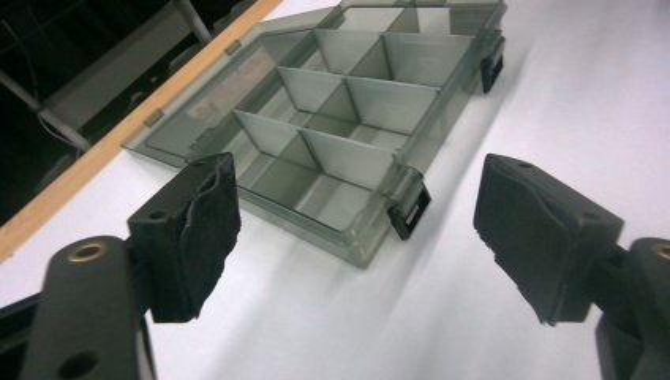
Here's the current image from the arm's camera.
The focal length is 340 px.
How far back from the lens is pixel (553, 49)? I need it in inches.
about 9.3 in

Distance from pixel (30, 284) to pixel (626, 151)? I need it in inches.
about 15.5 in

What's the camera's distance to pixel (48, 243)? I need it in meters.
about 0.277 m

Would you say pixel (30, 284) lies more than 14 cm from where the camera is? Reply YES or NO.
YES

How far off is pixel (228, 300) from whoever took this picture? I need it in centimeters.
about 19.3 cm

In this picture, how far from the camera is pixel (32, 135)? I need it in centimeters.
about 160.3 cm

